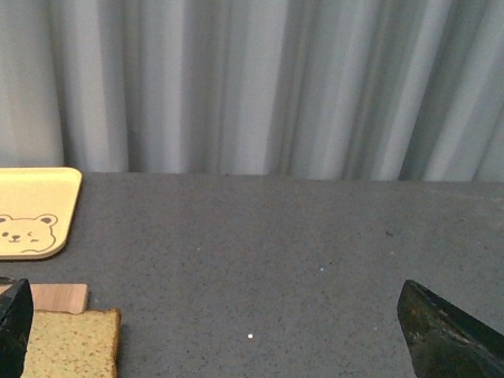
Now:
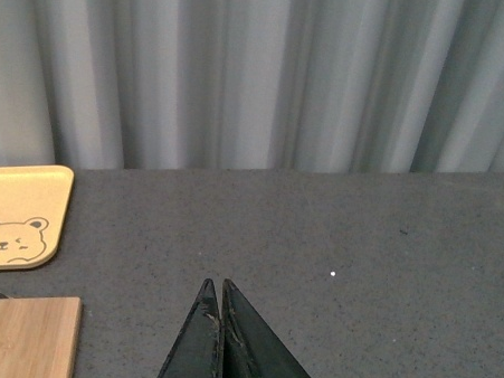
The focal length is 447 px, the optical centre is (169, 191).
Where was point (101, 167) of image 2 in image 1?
[107, 169]
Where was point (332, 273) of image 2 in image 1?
[321, 269]
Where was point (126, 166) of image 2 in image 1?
[131, 169]
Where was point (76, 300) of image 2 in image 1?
[84, 286]
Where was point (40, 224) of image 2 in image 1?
[50, 220]
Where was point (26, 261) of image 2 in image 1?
[37, 252]
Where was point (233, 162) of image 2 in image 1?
[231, 167]
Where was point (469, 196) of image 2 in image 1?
[454, 202]
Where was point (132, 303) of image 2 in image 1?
[135, 291]
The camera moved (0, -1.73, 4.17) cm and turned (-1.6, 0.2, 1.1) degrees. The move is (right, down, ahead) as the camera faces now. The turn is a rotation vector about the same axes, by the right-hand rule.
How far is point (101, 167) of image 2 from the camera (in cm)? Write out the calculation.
In image 1: (107, 169)
Lens distortion: small
Without the rotation = (107, 169) rotated by (1.6, -0.2, -1.1) degrees = (105, 158)
Shift in y = 158 − 167 = -9 px, too small to triangulate
Depth by eye ≈ 73.0 cm
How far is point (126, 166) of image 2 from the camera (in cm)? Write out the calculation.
In image 1: (131, 169)
Lens distortion: small
Without the rotation = (131, 169) rotated by (1.6, -0.2, -1.1) degrees = (129, 157)
Shift in y = 157 − 166 = -9 px, too small to triangulate
Depth by eye ≈ 76.3 cm
